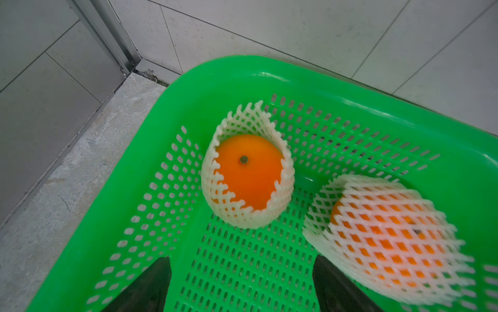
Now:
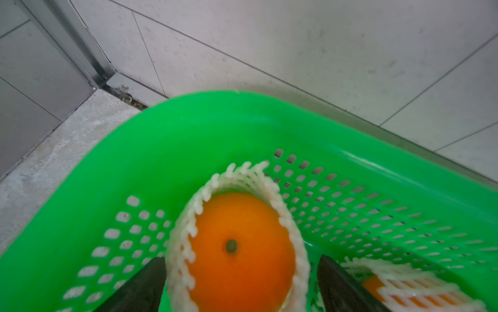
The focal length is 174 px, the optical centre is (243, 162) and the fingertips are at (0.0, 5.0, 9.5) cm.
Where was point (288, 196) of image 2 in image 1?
[284, 135]
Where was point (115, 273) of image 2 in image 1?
[170, 185]
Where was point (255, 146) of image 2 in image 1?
[258, 93]
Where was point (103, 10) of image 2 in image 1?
[135, 6]
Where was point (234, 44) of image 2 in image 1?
[240, 24]
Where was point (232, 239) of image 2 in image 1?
[244, 155]
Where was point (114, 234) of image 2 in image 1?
[170, 156]
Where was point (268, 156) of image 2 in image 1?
[267, 100]
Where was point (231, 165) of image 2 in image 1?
[239, 105]
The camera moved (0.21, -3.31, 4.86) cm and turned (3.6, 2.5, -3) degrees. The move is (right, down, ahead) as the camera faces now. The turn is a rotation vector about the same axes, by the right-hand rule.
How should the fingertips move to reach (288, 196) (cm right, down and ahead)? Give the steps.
In image 1: (284, 135)
Lens distortion: small, but non-square pixels can throw off triangulation
Depth ≈ 12.1 cm
Right of the camera ≈ 3.2 cm
Down from the camera ≈ 2.2 cm
From the fingertips = (right, down, depth) − fingertips = (3.2, 2.2, 12.1) − (0.0, 5.0, 9.5) = (3.2, -2.8, 2.6) cm
Would closing now pinch that exact spot? no
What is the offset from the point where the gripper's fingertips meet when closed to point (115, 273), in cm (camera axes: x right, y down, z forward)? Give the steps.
In image 1: (170, 185)
Lens distortion: small
Corrected for the turn = (170, 185) rotated by (-3.6, -2.5, 3) degrees = (159, 193)
Disparity in y = 193 − 273 = -80 px
Pixels from centre = 193 − 162 = 31 px
Depth = (focal length × move down − pixels from centre × move ahead) ÷ disparity = (174 × (-3.31) − 31 × 4.86) ÷ (-80) = (-575.94 − 150.66) ÷ (-80) = -726.6 ÷ (-80) = 9.1 cm
Right of the camera ≈ -6.7 cm
Down from the camera ≈ 5.4 cm
From the fingertips = (right, down, depth) − fingertips = (-6.7, 5.4, 9.1) − (0.0, 5.0, 9.5) = (-6.7, 0.4, -0.4) cm
Would closing now pinch that exact spot? no
